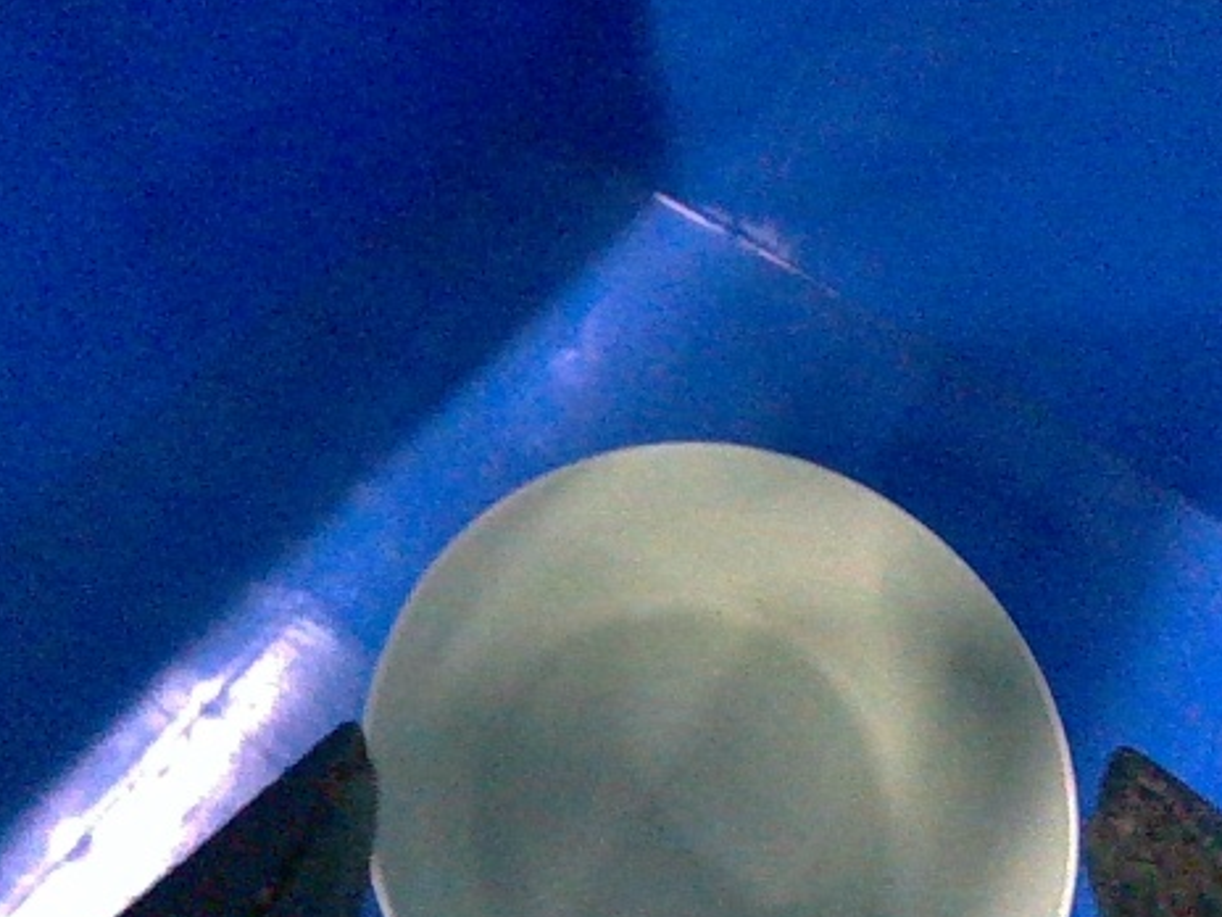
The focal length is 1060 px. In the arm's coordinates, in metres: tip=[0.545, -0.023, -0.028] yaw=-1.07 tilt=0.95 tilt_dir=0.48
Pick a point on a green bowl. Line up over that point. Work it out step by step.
Green bowl: at (720, 778)
Going straight down, the gripper lands at: (655, 877)
Error right in the picture: about 0.014 m
Error up in the picture: about 0.020 m
Picture right, in the arm's axes = (cos(yaw), sin(yaw)) = (cos(-1.07), sin(-1.07)) = (0.480, -0.877)
Picture up, in the arm's axes = (-sin(yaw), cos(yaw)) = (0.877, 0.480)
Move = error right * picture right + error up * picture up = 0.014 * (0.480, -0.877) + 0.020 * (0.877, 0.480) = (0.024, -0.003) m
New position = tip + move = (0.545, -0.023) + (0.024, -0.003) = (0.569, -0.026) m
Distance to move = sqrt(0.024^2 + (-0.003)^2) = 0.024 m
Lined up to begin with (within 0.02 m)? 0.024 >= 0.02, so no
